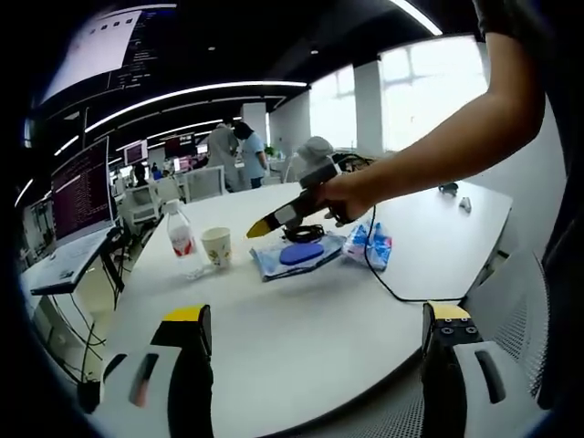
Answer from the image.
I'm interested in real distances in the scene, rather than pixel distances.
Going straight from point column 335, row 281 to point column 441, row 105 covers 108 in.
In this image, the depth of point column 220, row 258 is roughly 15 in.
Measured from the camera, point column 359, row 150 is 130 in away.
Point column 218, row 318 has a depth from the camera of 11 in.
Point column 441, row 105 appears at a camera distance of 69 in.
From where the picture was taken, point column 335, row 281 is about 14 in away.
